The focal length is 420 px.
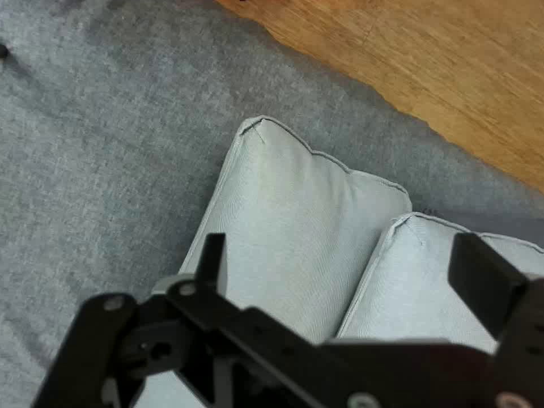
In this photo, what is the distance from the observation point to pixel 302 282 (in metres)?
0.634

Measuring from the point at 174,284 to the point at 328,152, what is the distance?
72.6 cm

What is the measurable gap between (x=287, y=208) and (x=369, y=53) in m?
0.864

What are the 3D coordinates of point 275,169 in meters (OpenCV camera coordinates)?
(0.005, -0.050, 0.602)

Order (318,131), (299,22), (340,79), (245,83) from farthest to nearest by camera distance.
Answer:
(299,22) > (340,79) > (318,131) > (245,83)

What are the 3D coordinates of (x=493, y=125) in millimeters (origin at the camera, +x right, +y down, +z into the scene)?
(757, -268, 1444)

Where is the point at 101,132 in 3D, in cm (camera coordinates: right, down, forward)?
(-28.3, -11.9, 68.2)

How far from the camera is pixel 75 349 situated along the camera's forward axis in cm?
9.0

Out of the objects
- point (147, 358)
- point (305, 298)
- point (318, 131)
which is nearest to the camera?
point (147, 358)

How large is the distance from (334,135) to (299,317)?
369mm

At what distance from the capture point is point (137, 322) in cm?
10.8

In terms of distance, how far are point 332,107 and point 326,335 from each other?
17.26 inches

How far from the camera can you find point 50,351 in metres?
0.782

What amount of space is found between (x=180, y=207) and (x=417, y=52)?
972 millimetres

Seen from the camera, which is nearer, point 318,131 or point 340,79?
point 318,131

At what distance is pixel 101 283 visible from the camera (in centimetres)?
77.5

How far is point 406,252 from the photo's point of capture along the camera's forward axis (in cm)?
58.4

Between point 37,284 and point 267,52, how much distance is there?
615 millimetres

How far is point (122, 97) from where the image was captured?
677 mm

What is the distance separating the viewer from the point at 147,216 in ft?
2.426

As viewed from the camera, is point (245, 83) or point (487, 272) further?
point (245, 83)

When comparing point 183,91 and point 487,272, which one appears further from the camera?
point 183,91

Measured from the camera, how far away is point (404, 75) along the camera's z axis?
52.27 inches
